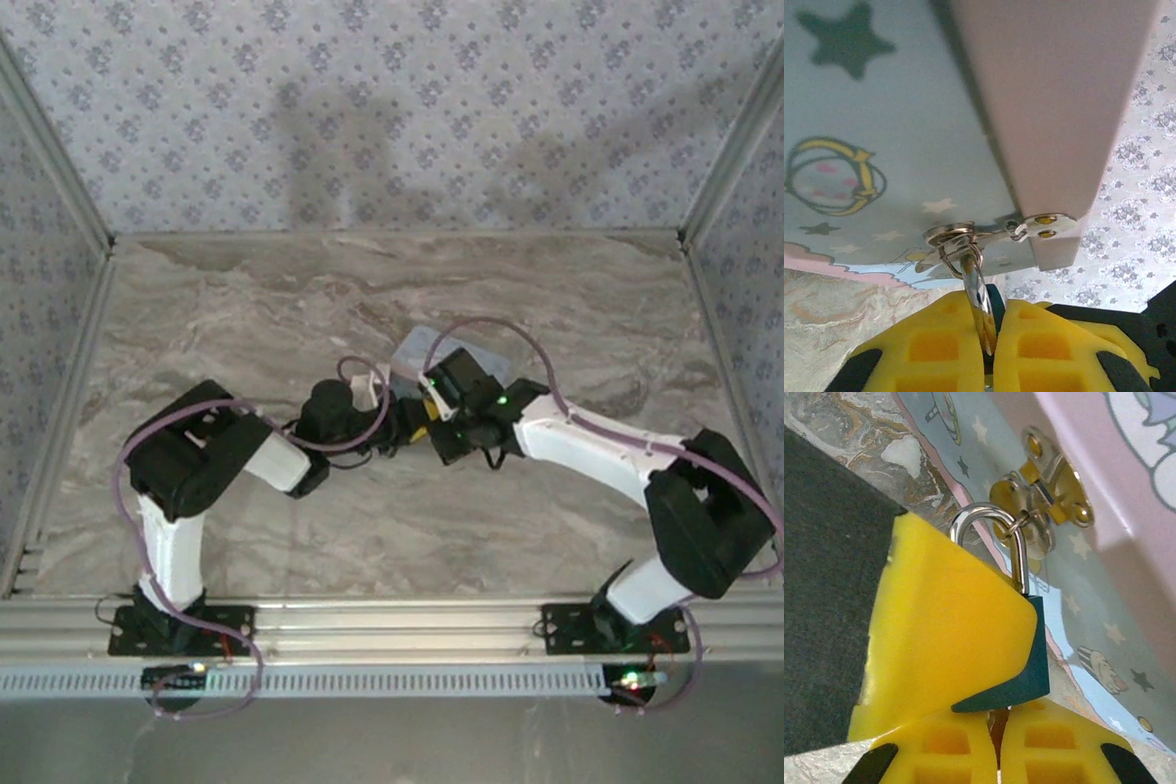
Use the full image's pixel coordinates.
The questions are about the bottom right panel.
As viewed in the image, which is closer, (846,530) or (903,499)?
(846,530)

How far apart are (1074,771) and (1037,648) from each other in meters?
0.027

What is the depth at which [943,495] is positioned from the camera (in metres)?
0.159

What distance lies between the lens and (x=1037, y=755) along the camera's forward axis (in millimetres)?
60

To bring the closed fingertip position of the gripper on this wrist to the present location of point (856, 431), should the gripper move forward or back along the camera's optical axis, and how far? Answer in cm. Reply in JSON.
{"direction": "forward", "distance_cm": 6.7}

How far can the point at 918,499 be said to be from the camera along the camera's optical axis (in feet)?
0.523

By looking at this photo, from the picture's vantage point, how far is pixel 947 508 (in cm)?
15.8

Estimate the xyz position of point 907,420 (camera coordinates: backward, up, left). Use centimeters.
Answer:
(-15.4, 8.1, 3.5)

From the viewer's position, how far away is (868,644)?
0.051m

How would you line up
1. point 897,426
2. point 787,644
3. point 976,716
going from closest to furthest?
point 787,644, point 976,716, point 897,426

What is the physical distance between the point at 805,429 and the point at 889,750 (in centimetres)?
16.4

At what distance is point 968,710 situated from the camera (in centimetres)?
7.0

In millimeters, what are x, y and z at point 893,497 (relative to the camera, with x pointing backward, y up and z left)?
(-160, 45, 43)

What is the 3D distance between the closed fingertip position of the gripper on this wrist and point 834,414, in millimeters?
160

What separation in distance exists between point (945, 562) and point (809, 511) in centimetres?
2.1

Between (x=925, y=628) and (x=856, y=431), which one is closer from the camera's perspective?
(x=925, y=628)

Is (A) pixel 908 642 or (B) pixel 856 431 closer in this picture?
(A) pixel 908 642

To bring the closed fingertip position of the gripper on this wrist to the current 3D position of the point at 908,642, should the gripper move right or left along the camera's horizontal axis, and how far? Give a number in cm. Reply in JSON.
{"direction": "left", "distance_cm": 1.7}

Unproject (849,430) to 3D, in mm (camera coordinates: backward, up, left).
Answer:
(-161, 79, 65)

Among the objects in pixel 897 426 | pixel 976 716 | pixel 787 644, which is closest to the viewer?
pixel 787 644

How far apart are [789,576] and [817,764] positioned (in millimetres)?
156

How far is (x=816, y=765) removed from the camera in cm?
16.2

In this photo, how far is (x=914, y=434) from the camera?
0.509 ft

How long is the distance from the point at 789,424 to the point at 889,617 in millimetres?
164

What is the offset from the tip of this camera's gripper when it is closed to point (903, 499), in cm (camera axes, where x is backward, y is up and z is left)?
(-6.6, 8.0, 4.3)

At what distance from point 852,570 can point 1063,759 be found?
50 millimetres

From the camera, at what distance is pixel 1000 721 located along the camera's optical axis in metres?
0.074
